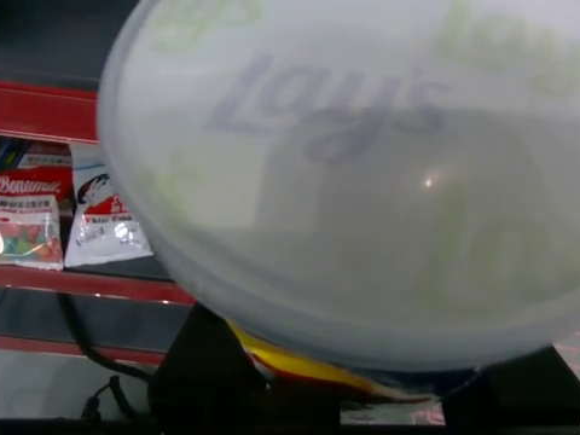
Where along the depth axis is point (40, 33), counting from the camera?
about 308 mm
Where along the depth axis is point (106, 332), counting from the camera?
about 998 mm
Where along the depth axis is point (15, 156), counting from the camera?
about 740 mm
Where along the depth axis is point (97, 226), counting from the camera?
about 665 mm
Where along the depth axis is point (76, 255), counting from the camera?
about 659 mm
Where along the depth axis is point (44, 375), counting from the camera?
about 1041 mm
